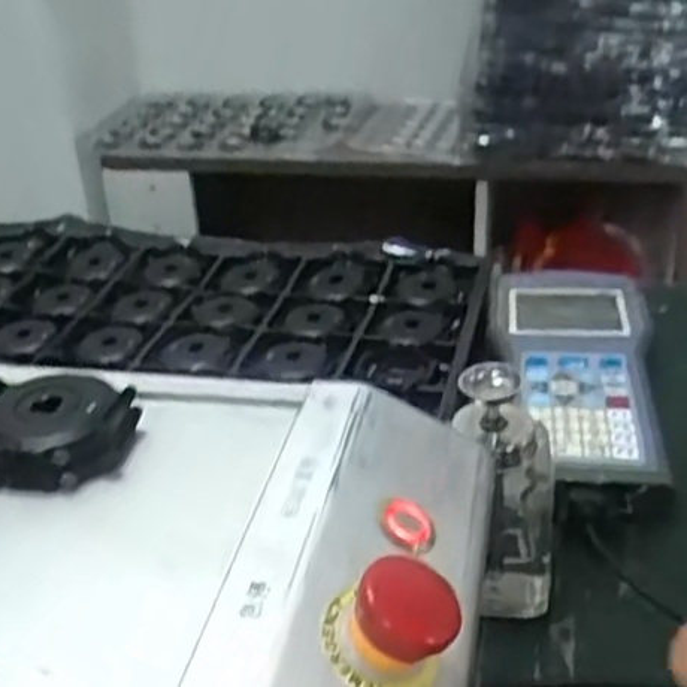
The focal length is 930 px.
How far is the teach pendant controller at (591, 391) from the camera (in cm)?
57.3
